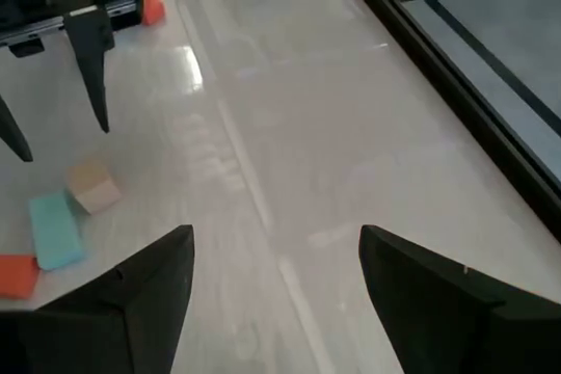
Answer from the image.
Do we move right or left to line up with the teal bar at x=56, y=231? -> left
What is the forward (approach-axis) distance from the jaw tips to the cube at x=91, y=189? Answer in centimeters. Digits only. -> 15
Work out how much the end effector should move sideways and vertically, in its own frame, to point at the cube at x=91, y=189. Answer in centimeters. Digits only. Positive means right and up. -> [-13, -4]
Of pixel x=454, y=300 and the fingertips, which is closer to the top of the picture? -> the fingertips
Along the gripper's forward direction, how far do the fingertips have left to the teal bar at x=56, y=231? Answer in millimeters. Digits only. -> 138
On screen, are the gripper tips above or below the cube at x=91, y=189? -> below
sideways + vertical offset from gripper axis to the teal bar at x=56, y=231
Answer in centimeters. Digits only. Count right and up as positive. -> [-16, -7]
